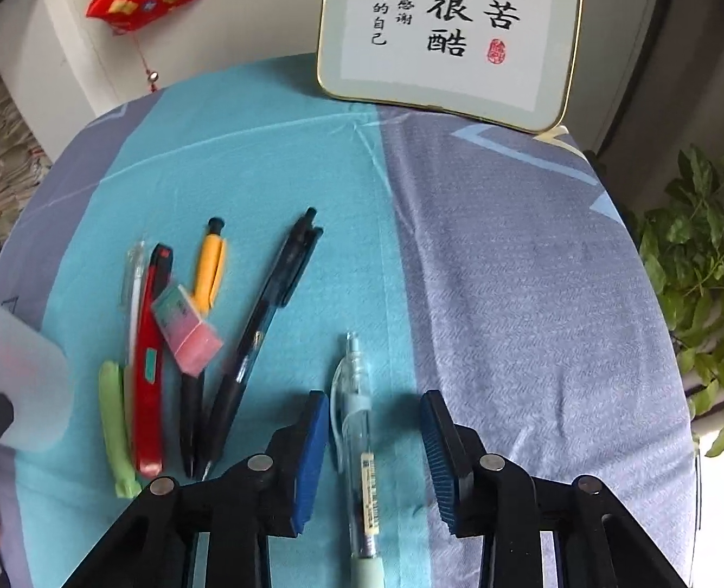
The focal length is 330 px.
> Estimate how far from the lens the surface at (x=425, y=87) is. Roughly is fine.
Looks like 21 cm.
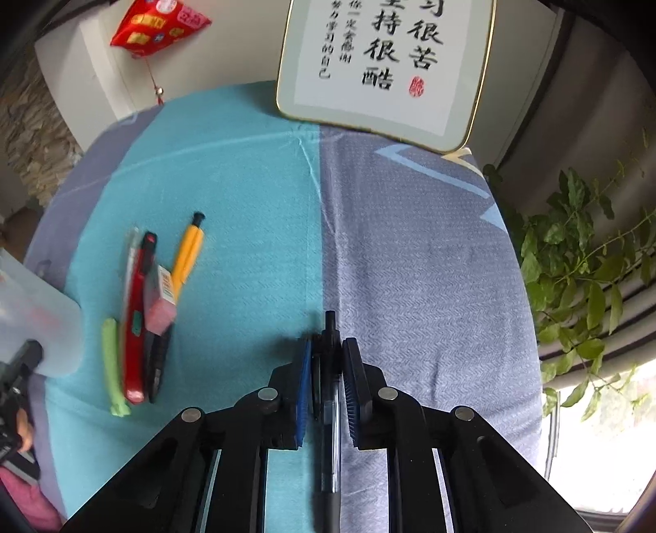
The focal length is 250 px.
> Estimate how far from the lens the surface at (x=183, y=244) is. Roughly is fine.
Looks like 15 cm.
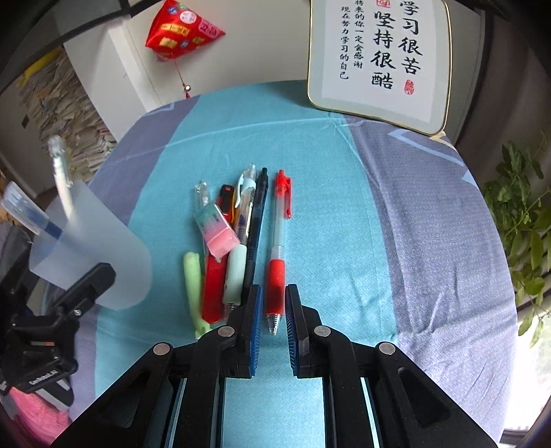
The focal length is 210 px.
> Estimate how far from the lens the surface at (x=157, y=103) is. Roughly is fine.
Looks like 55 cm.
